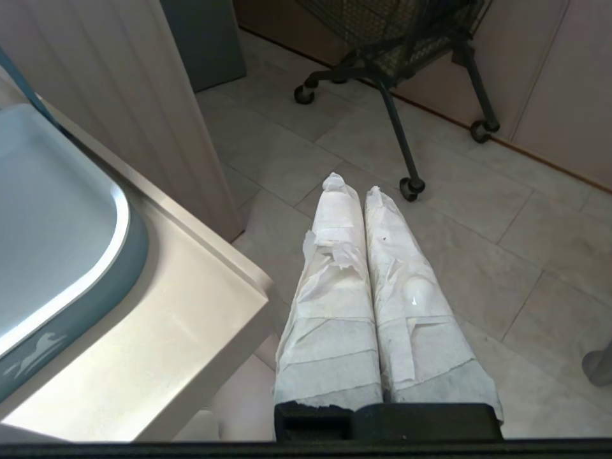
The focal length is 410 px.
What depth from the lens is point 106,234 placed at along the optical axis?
0.515 metres

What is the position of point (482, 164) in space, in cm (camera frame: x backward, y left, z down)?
(-173.1, -75.6, -27.8)

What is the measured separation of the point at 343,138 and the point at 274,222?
561 mm

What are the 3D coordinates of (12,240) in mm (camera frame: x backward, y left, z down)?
(-522, 360, 14)

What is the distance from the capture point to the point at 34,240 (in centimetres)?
52.1

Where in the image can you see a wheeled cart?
(393, 109)

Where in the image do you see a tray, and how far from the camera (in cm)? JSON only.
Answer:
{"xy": [12, 254], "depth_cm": 51.0}

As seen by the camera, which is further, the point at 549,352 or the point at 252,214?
the point at 252,214

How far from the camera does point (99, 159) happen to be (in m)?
0.558

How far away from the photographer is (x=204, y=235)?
0.474 m

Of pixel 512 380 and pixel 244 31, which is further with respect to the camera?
pixel 244 31

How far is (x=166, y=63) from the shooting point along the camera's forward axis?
97.4 cm

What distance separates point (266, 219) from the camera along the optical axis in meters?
1.676

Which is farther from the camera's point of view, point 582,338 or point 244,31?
point 244,31

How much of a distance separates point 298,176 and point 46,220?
1.317 meters

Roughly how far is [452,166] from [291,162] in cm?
70.4

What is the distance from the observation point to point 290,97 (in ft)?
6.877

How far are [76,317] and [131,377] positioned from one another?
8.2cm

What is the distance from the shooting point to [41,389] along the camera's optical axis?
41.8 centimetres
